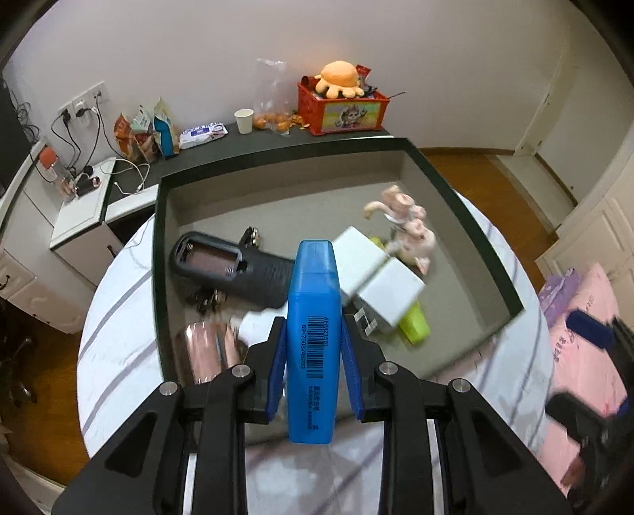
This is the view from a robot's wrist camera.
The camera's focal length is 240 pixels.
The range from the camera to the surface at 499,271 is 17.7cm.
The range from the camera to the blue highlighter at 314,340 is 10.6cm.
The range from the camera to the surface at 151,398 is 5.8cm.
